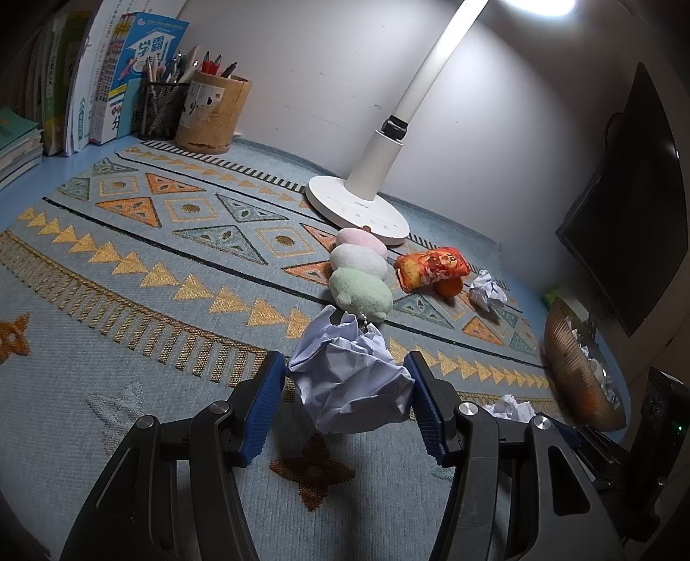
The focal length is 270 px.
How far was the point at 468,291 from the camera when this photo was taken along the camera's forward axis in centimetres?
35.5

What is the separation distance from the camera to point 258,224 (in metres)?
0.245

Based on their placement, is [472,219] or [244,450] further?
[472,219]

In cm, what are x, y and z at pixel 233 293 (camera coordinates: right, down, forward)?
(-7.5, 0.4, 17.3)

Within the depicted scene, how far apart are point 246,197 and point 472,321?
303 millimetres

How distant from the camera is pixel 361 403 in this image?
93mm

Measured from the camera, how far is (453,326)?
0.883 feet

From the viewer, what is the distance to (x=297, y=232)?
0.866 feet

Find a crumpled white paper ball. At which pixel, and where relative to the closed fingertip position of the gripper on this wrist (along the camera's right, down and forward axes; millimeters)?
(348, 383), offset (3, 3, -30)

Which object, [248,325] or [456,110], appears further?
[456,110]

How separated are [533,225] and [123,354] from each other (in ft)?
2.233

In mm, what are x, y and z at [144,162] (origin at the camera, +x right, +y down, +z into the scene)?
(-247, -156, 235)

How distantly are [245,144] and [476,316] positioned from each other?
1.454 feet

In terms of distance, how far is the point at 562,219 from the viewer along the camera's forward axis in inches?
17.79

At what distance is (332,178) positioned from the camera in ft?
1.259

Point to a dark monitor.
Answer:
[625, 207]

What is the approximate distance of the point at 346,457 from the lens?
0.408 ft

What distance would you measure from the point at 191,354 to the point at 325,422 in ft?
0.277
